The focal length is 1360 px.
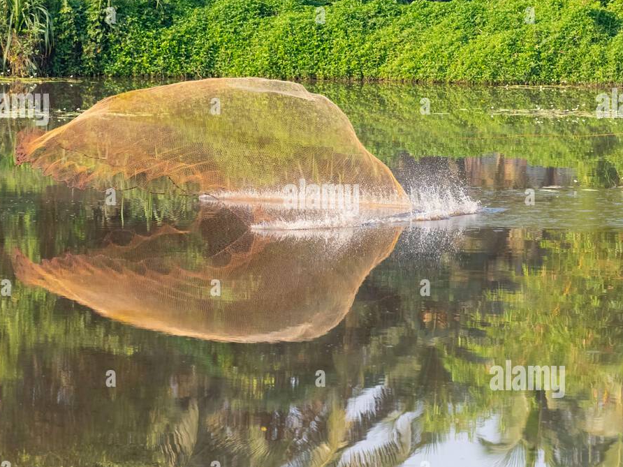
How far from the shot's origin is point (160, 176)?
13.1 m

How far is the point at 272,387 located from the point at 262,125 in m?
5.57

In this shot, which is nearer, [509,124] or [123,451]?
[123,451]

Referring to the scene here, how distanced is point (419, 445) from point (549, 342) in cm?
211

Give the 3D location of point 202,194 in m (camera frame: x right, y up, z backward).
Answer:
(-1.11, 0.40, -13.77)

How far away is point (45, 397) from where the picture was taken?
709cm

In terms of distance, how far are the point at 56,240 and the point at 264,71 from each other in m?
18.0

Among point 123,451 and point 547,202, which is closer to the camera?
point 123,451

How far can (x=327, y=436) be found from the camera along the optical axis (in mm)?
6557

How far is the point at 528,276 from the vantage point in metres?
10.1

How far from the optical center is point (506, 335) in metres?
8.41

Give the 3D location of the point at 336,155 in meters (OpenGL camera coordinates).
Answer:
(0.24, 0.72, -12.50)

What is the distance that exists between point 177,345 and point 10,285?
204cm

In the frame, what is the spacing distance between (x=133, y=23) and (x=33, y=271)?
2035 cm

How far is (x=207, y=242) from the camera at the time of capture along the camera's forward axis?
38.0 feet

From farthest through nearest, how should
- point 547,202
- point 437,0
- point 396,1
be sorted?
point 437,0, point 396,1, point 547,202

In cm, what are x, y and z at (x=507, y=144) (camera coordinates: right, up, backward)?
(272, 124, -1881)

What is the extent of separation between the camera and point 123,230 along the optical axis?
39.6 feet

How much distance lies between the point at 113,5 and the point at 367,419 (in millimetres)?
24172

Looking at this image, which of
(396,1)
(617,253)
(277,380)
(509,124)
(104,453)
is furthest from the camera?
(396,1)

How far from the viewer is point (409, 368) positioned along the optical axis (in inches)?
302

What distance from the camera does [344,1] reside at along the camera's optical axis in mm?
31873

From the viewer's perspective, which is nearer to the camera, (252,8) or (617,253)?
(617,253)
